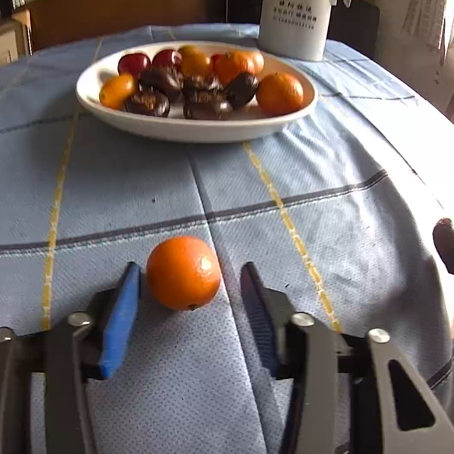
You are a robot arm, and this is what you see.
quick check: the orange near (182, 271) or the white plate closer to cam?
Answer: The orange.
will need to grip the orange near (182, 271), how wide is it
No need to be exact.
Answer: 3 cm.
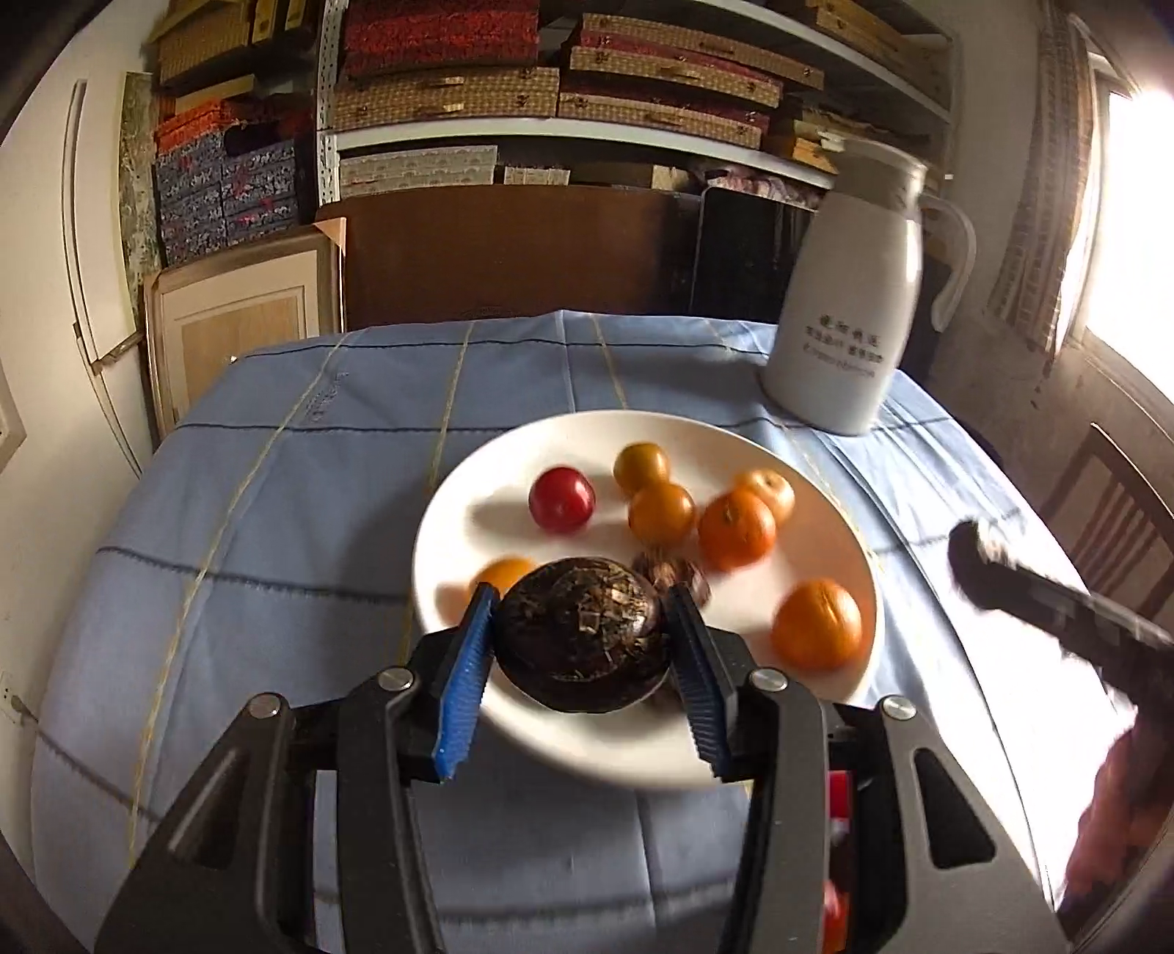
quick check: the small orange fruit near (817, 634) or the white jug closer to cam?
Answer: The small orange fruit.
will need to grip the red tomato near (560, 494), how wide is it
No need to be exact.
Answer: 4 cm.
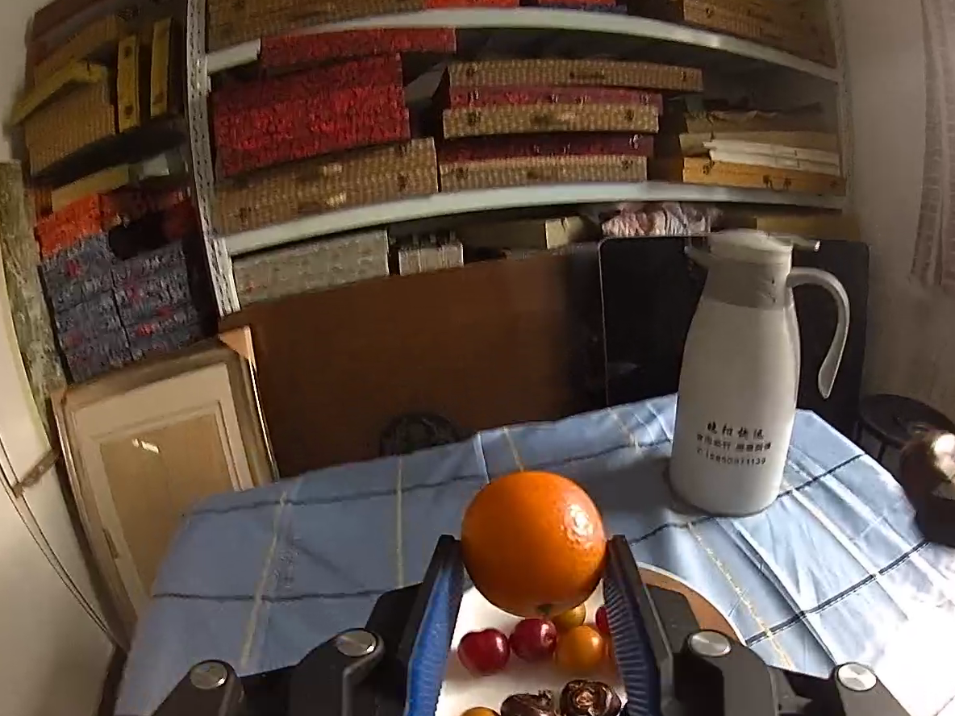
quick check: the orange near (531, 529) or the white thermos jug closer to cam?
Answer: The orange.
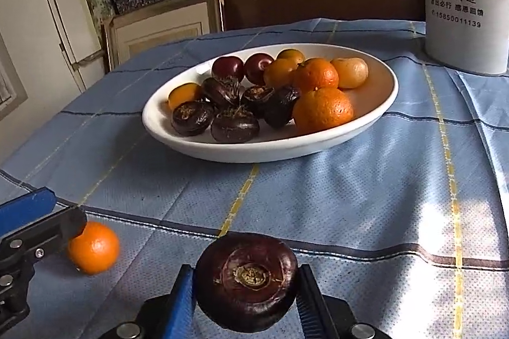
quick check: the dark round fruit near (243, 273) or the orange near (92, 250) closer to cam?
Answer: The dark round fruit.
